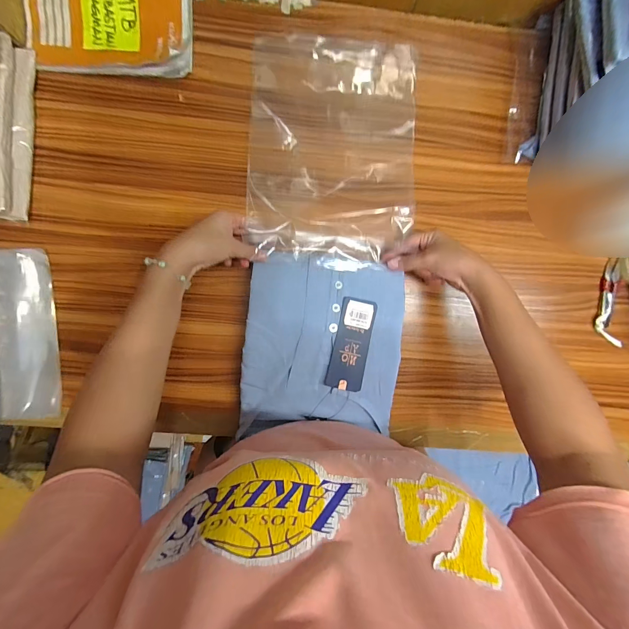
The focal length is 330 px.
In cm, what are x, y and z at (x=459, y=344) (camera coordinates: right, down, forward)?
(22.0, 4.5, 49.3)

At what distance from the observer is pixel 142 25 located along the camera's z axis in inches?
16.73

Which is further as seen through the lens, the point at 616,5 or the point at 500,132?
the point at 500,132

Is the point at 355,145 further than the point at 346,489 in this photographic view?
Yes

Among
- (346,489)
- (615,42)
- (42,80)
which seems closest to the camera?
(346,489)

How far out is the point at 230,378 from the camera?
0.461 m

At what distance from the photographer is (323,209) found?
0.443 m

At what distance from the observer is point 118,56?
0.426 m

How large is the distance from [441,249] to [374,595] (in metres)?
0.351

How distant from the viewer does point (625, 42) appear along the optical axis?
340 millimetres

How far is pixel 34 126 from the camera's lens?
0.428 m

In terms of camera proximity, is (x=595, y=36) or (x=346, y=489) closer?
(x=346, y=489)

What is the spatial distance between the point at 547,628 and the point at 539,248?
455 millimetres

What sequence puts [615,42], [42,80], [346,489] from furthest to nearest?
[42,80]
[615,42]
[346,489]

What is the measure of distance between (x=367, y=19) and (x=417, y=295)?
0.386 m

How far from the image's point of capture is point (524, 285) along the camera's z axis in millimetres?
489

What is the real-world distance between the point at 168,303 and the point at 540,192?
0.522m

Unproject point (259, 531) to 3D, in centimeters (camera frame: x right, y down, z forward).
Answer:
(-3.2, 12.4, 18.6)

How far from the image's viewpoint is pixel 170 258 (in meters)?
0.338

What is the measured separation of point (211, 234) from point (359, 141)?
24.9cm

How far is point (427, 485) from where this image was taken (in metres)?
0.228

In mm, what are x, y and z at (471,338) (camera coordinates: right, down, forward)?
(231, 36, 480)

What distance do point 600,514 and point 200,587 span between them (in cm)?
27.7
